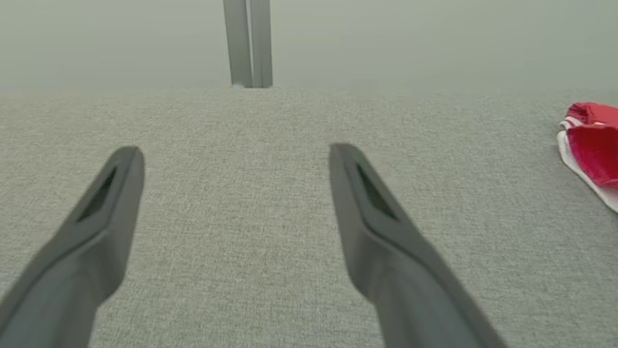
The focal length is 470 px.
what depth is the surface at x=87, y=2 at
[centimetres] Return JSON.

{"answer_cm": 75}

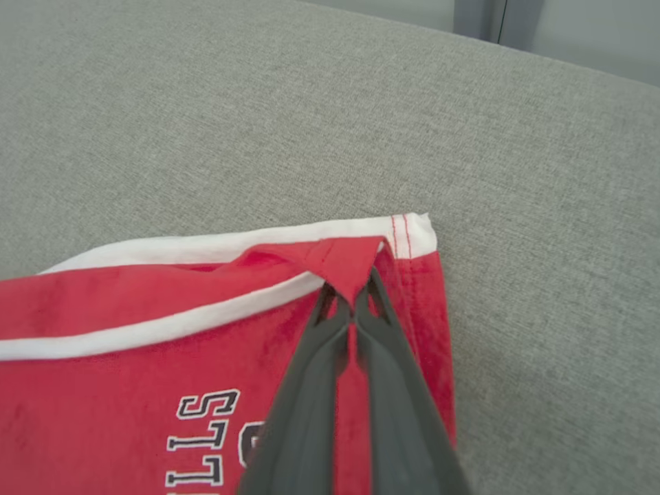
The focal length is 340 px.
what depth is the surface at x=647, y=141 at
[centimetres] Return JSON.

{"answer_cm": 15}

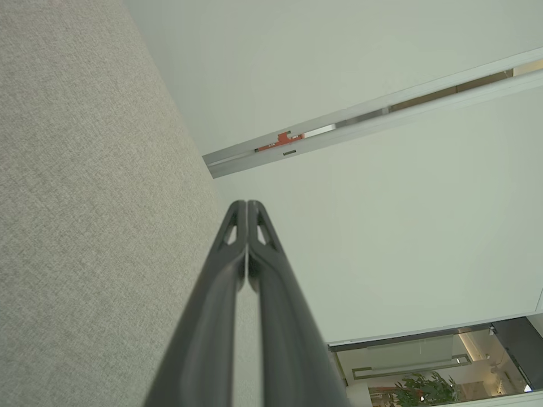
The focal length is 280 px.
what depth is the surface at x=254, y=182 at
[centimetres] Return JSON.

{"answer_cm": 82}

